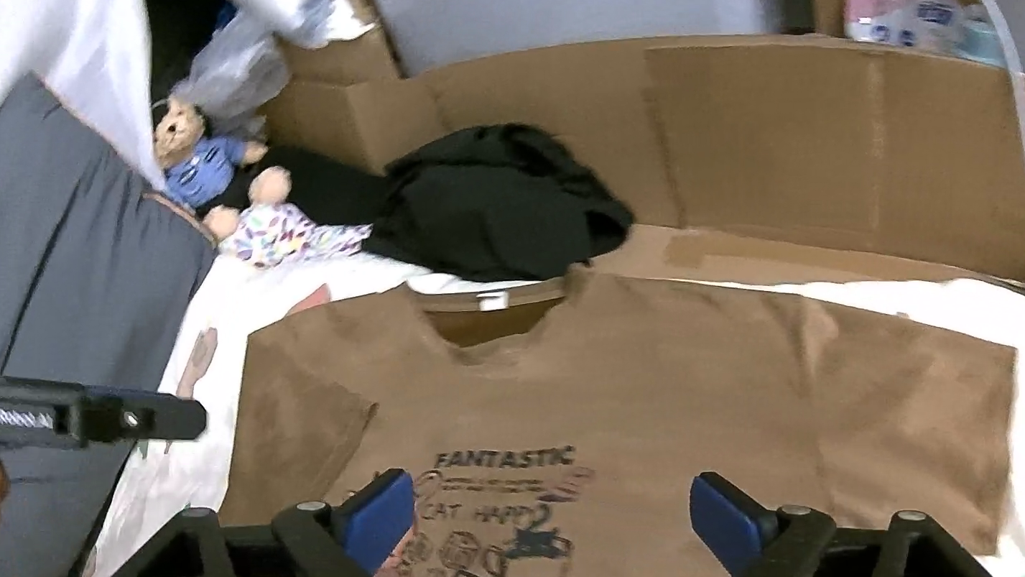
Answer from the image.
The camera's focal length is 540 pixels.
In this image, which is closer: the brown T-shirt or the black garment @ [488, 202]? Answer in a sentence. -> Comparing the brown T-shirt with the black garment @ [488, 202], the nearer to the camera is the brown T-shirt.
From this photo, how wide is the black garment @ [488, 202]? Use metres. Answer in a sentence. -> The real-world width of the black garment @ [488, 202] is close to 0.178 m.
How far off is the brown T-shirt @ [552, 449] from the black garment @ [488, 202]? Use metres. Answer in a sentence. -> As the crow flies, the black garment @ [488, 202] to the brown T-shirt @ [552, 449] is 0.279 m.
